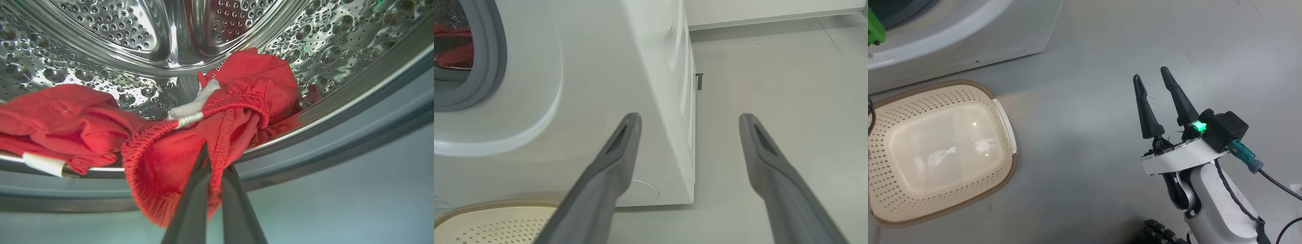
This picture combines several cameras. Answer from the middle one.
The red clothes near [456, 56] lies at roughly 41 centimeters from the camera.
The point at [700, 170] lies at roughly 55 centimeters from the camera.
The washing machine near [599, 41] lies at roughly 24 centimeters from the camera.
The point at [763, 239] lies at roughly 42 centimeters from the camera.
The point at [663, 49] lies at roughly 35 centimeters from the camera.
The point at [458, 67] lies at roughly 41 centimeters from the camera.
